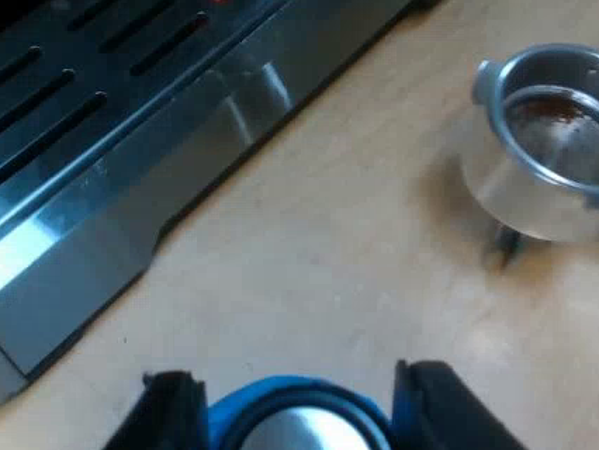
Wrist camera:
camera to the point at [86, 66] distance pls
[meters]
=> 0.288
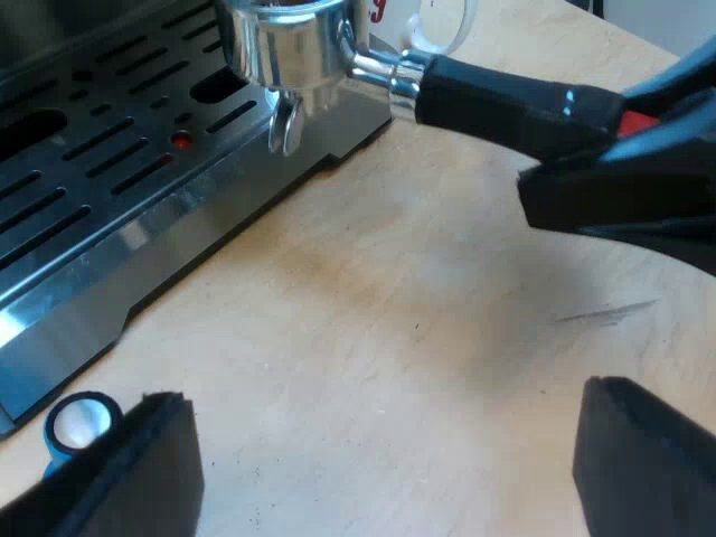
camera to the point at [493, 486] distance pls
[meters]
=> 0.314
